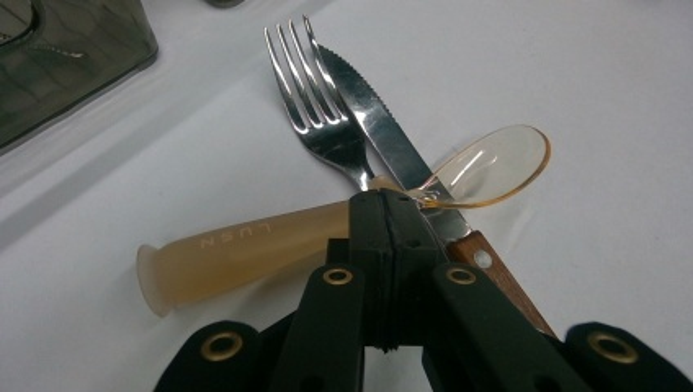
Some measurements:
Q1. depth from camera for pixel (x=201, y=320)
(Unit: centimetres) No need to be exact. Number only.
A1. 11

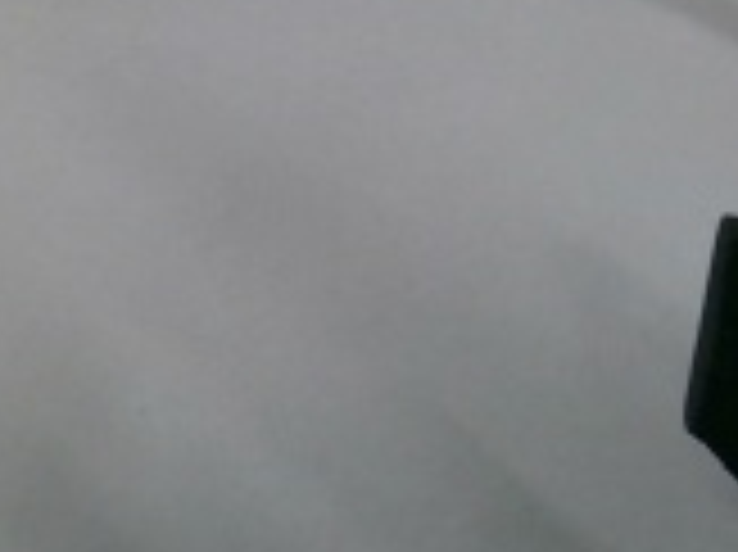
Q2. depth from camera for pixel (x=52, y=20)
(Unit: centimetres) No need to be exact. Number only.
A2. 17

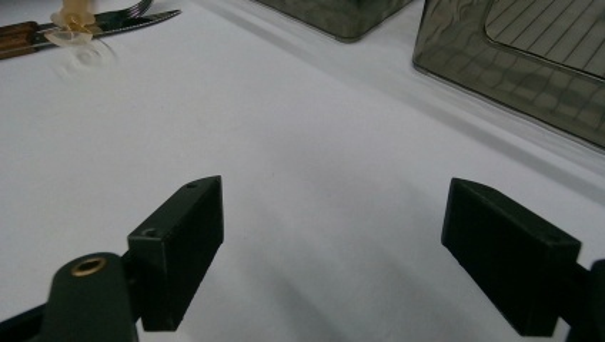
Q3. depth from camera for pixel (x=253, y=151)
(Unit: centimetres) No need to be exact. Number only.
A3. 16

